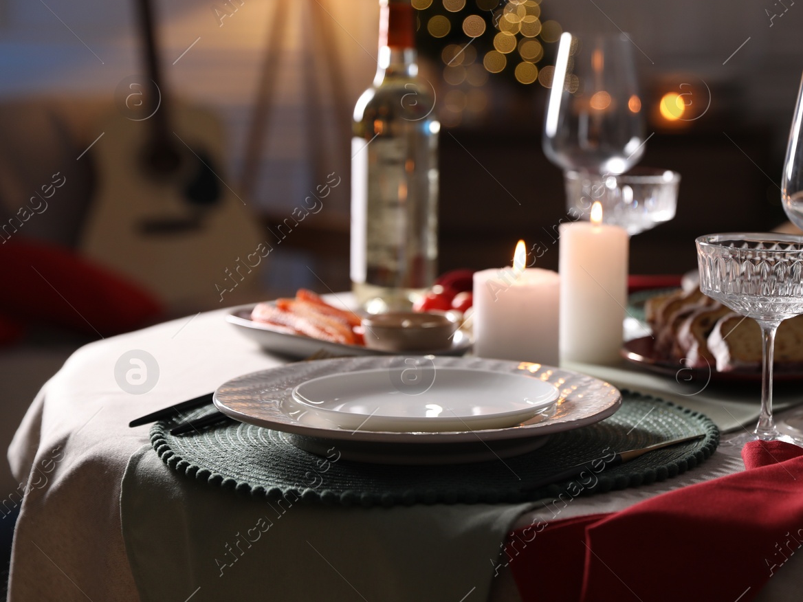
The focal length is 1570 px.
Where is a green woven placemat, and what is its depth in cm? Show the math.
Position in the image: (440, 484)
Endpoints: (176, 470), (718, 444)
Apparent span = √((718 - 176)² + (470 - 444)²) = 543 px
Actual span ≈ 37.0 cm
Depth = focal length · actual span / apparent span = 1570 · 37.0 / 543 = 107.0 cm
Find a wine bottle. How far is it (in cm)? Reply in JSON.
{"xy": [393, 172], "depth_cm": 154.7}
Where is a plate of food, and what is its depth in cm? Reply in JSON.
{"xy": [731, 341], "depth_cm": 128.5}
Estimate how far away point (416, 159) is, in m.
1.553
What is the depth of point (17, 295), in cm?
226.0
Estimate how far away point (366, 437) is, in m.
1.042
